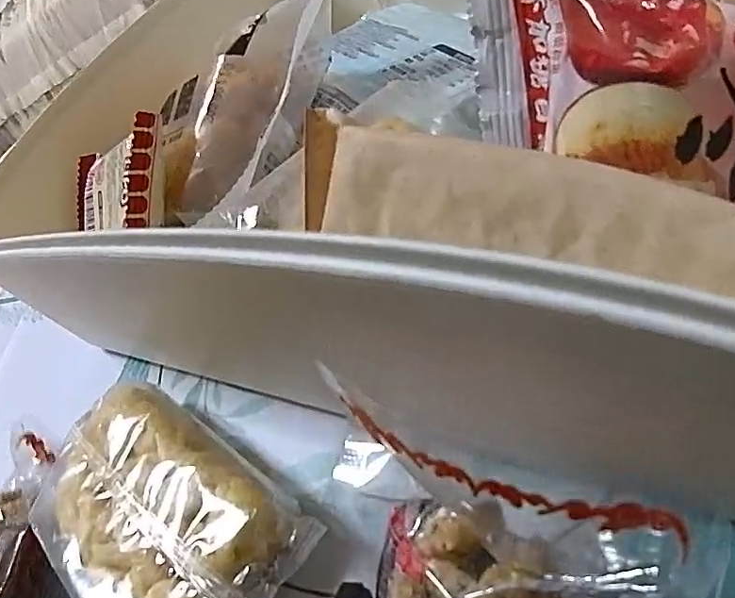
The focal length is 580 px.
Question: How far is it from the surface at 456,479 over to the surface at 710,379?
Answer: I get 5.2 centimeters.

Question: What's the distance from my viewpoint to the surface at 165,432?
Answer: It's 15.8 centimeters away.

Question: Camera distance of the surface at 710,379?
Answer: Approximately 5.7 centimeters.

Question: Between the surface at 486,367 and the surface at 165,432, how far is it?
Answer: It comes to 11.0 centimeters.

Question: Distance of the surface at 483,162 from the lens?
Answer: 11.0 centimeters.

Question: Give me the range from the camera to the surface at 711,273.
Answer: Close to 9.1 centimeters.

